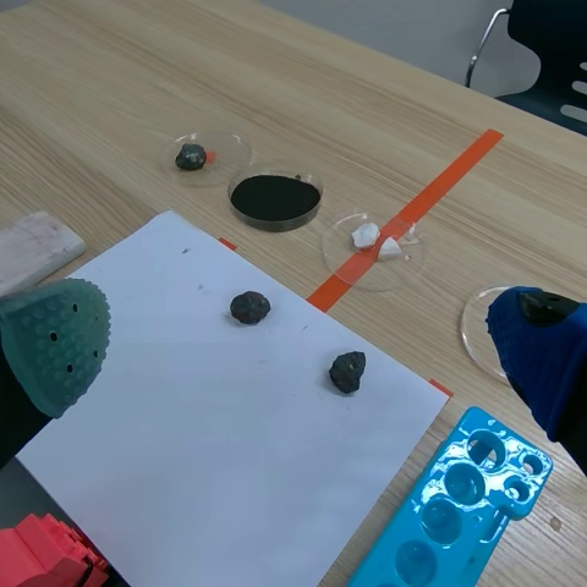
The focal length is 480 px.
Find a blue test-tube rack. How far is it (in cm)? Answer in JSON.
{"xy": [482, 482], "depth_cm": 23.4}
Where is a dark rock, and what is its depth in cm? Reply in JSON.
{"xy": [346, 369], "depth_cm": 33.0}
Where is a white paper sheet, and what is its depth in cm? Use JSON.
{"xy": [213, 464], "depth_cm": 30.4}
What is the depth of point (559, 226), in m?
0.453
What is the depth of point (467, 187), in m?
0.481
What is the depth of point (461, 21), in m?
1.087
